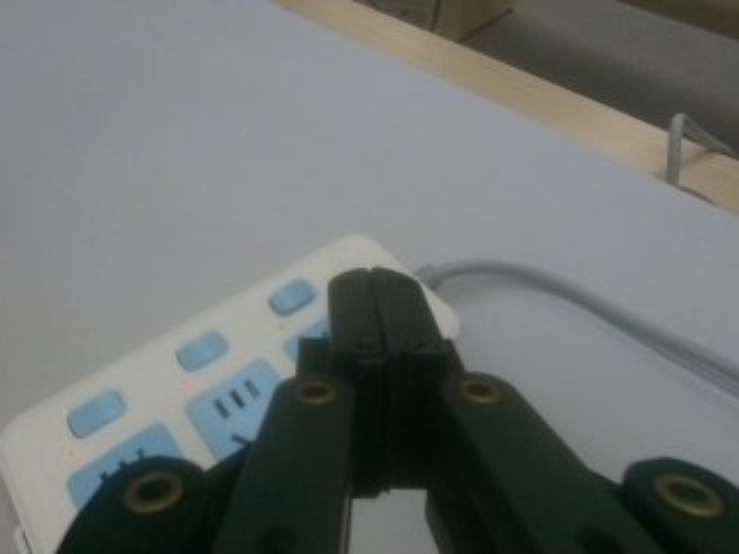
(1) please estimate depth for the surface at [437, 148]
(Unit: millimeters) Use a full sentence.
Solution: From the look of it, the surface at [437, 148] is 332 mm from the camera.
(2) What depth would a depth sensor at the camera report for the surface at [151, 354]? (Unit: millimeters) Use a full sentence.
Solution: From the look of it, the surface at [151, 354] is 184 mm from the camera.
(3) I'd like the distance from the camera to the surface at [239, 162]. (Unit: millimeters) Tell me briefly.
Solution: The depth of the surface at [239, 162] is 303 mm.
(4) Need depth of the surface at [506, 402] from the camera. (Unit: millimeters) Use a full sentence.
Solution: The estimated depth of the surface at [506, 402] from the camera is 72 mm.
